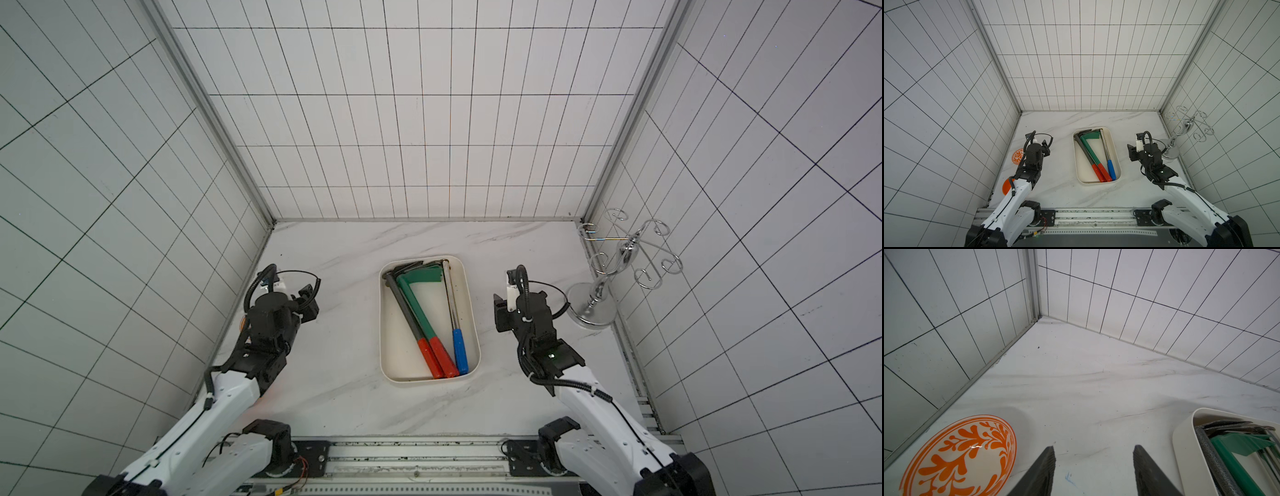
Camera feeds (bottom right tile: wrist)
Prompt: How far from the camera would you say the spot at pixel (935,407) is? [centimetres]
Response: ~26.9 cm

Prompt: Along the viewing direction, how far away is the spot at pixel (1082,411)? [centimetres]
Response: ~29.7 cm

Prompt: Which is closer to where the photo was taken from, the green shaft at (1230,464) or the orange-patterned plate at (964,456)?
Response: the orange-patterned plate

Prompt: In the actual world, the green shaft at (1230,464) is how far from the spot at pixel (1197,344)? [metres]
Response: ~0.362 m

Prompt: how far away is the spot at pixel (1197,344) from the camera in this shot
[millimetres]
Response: ~473 mm

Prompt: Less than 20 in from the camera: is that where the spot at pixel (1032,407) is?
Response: yes

